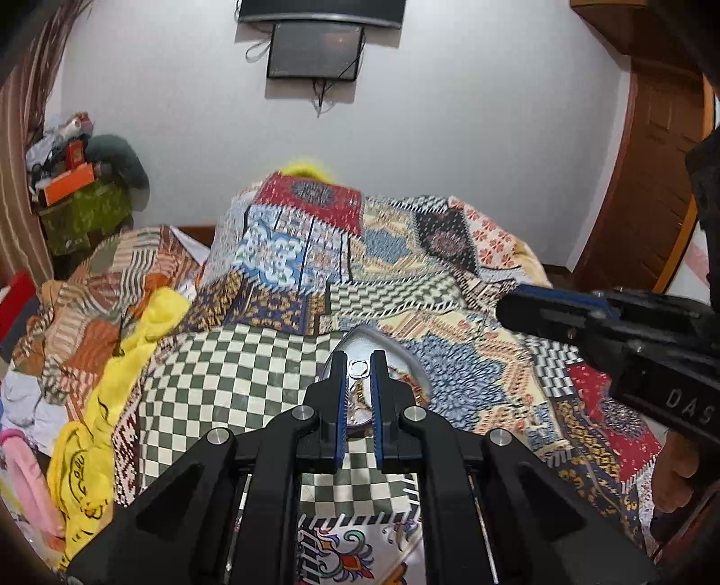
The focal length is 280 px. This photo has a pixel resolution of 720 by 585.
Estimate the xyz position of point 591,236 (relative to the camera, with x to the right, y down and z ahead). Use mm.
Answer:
(1733, -404, 1506)

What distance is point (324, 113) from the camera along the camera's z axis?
1083mm

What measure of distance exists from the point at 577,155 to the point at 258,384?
209.3 cm

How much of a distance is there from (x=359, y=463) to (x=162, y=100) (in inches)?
63.20

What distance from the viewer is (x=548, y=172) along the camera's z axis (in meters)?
1.338

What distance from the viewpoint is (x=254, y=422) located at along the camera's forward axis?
7.82 inches

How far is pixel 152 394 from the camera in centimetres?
19.7

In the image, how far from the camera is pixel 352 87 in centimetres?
101.7

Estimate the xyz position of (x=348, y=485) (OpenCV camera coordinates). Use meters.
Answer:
(-0.010, 0.154, 0.179)

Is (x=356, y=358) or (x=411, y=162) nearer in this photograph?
(x=356, y=358)

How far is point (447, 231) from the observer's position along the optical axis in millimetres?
674

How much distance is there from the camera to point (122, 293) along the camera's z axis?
56.9 centimetres

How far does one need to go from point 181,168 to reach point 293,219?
1.115m

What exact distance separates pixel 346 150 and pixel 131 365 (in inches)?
49.19

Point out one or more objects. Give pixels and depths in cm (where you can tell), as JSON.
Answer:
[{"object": "silver tray", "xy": [383, 346]}, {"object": "yellow cloth", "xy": [134, 360], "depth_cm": 26.5}]

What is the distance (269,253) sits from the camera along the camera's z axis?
44.2 centimetres

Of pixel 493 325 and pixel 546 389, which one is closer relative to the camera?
pixel 546 389

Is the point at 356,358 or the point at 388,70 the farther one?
the point at 388,70
